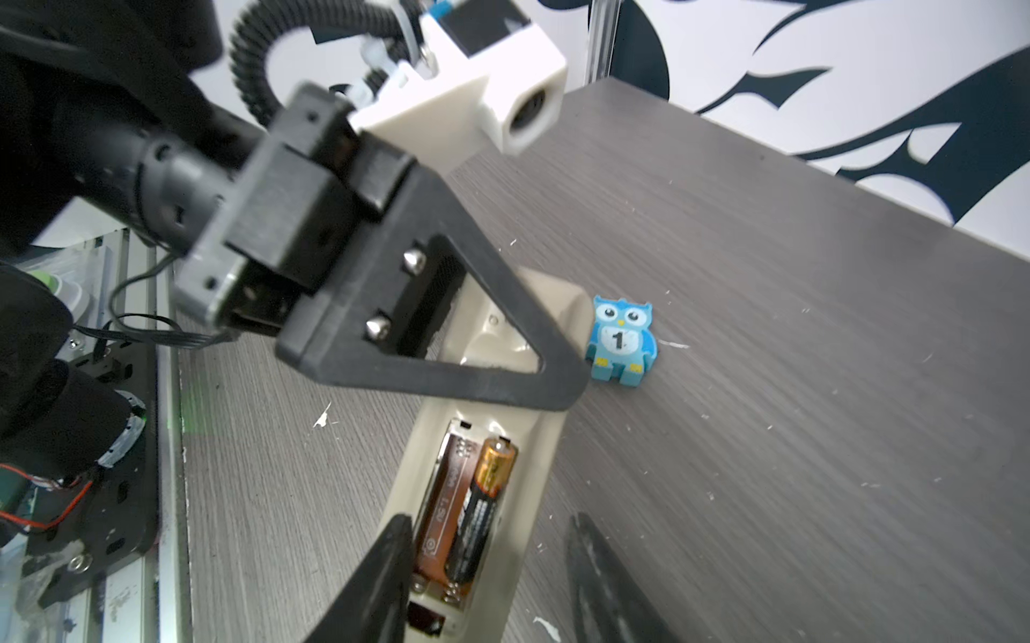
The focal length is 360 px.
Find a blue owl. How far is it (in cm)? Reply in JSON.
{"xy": [624, 346], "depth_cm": 28.3}
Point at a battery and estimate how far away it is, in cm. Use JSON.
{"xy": [499, 454], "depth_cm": 11.1}
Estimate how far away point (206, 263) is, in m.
0.085
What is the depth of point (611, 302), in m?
0.310
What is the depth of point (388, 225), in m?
0.103
